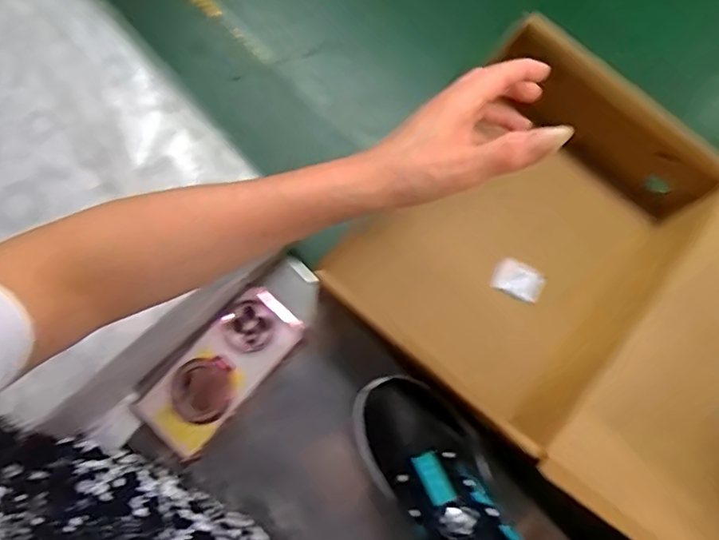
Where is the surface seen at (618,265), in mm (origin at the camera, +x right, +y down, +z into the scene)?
(265, -4, 613)

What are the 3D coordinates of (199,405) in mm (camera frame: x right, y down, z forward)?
(-149, 126, 558)

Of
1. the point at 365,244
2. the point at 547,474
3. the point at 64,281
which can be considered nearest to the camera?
the point at 64,281

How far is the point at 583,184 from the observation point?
63.1cm

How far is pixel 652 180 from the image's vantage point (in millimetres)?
612

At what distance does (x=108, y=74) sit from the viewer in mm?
582

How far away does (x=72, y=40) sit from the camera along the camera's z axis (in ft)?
1.947

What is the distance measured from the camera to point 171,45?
0.670 metres

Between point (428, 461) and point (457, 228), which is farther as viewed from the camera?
point (457, 228)

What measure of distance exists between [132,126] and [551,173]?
1.385 feet

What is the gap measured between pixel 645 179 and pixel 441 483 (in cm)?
37.4

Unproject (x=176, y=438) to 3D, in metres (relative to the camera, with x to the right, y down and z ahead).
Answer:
(-0.170, 0.157, 0.557)

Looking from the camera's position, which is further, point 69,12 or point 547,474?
point 69,12

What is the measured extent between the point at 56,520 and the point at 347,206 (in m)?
0.218

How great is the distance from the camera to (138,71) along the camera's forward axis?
57.6 cm

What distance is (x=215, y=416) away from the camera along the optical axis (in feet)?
1.831

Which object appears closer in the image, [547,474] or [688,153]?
[547,474]

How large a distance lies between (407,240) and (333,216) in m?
0.292

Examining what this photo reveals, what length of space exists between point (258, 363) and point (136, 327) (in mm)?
119

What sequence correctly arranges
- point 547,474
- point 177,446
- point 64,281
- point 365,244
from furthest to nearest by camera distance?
point 365,244 > point 177,446 > point 547,474 > point 64,281

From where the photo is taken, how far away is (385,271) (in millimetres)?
660

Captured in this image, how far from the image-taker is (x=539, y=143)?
0.321 m

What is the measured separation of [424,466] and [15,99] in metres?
0.510
